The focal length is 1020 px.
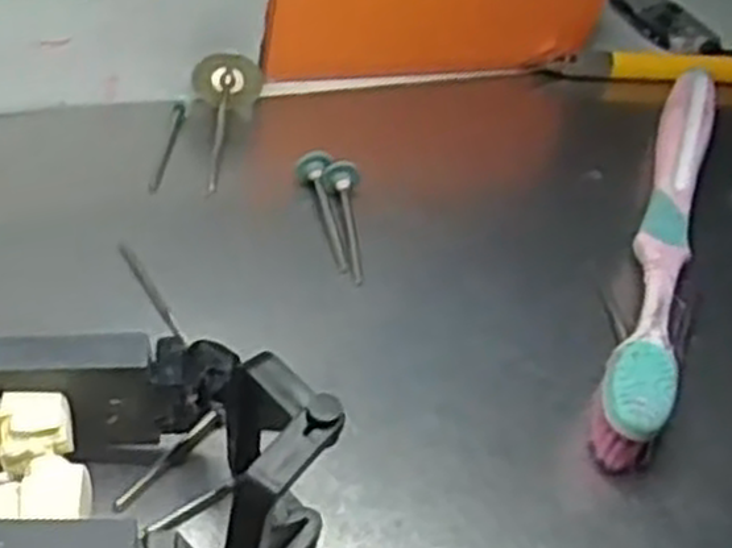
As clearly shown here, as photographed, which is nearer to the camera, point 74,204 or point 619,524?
point 619,524

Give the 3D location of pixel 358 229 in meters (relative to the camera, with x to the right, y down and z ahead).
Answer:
(-0.004, -0.012, 0.282)

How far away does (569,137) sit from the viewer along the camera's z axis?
0.35 meters

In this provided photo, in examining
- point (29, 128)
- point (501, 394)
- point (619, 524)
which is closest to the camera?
point (619, 524)

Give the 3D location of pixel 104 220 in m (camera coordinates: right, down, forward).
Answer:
(-0.071, -0.014, 0.269)

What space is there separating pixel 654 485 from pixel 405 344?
0.06 metres

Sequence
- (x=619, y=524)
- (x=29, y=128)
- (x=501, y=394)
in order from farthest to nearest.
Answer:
(x=29, y=128) → (x=501, y=394) → (x=619, y=524)

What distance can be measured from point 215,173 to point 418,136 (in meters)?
0.08

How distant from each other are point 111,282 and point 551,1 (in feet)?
0.62

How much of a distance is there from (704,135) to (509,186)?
60 millimetres

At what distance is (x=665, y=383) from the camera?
23.5cm

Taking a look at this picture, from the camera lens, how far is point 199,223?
0.27m

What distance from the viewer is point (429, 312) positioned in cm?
26.4

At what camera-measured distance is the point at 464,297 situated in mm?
272

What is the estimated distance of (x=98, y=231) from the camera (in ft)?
0.87

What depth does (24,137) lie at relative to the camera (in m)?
0.29

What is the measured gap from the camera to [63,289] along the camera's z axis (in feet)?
0.81

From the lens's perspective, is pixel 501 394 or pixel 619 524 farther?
pixel 501 394

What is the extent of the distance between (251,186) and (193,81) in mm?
45

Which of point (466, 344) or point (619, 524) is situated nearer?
point (619, 524)

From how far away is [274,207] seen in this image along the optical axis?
0.28 m

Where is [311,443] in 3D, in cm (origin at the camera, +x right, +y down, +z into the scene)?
(-1.0, 2.8, 16.8)

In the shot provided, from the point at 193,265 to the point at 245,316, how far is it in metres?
0.02
